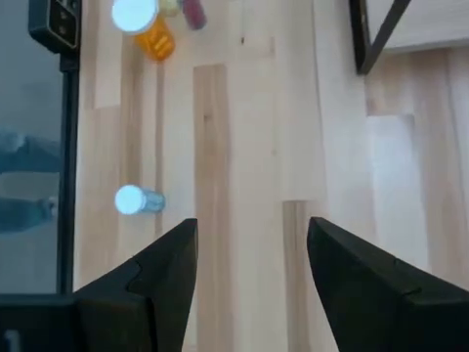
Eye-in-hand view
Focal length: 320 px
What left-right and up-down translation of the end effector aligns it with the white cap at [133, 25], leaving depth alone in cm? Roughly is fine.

10 left, then 8 up

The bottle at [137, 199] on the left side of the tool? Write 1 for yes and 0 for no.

1

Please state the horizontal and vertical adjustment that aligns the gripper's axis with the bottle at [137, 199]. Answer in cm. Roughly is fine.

9 left, then 6 down

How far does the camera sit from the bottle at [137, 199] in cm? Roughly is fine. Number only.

28

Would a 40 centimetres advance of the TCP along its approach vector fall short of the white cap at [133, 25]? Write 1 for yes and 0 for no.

0

